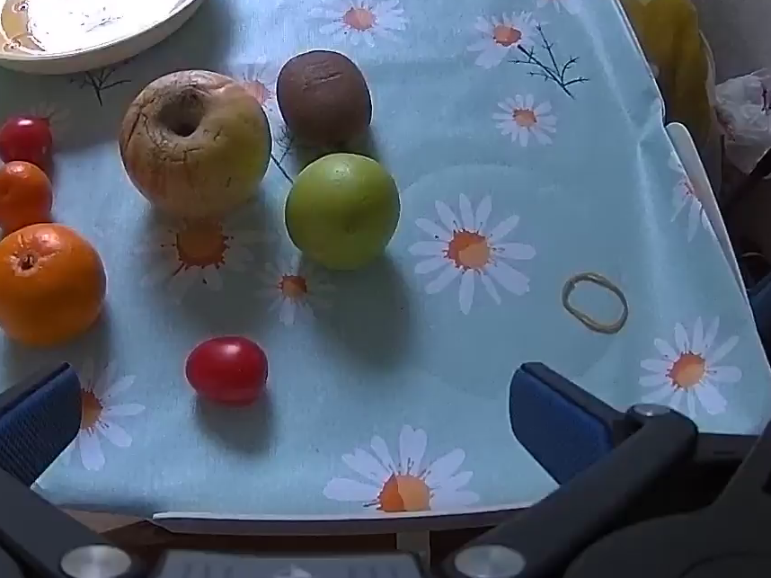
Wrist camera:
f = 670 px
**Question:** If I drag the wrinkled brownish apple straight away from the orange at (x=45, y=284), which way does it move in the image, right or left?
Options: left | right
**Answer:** right

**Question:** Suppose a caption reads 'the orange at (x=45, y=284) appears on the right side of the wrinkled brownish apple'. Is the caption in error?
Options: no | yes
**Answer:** yes

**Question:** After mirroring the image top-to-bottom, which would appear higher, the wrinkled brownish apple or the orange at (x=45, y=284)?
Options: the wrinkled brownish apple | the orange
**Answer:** the orange

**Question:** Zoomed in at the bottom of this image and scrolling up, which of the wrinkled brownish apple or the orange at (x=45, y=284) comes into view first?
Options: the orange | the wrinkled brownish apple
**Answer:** the orange

